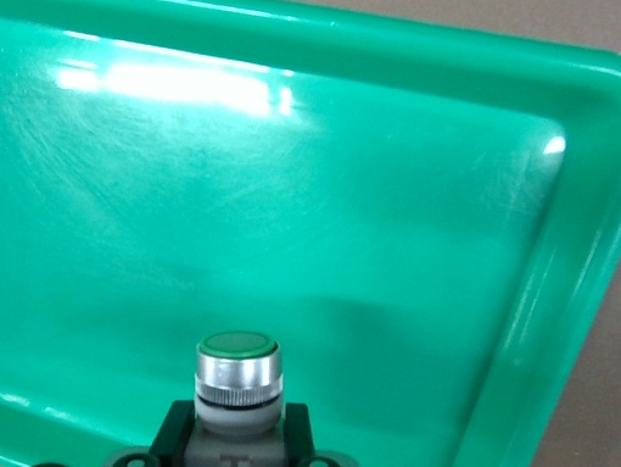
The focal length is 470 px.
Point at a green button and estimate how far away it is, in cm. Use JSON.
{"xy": [230, 344], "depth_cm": 14.7}
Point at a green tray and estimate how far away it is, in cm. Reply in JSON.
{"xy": [130, 170], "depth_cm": 22.6}
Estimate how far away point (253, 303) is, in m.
0.232
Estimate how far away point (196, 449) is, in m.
0.131
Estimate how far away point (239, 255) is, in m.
0.226
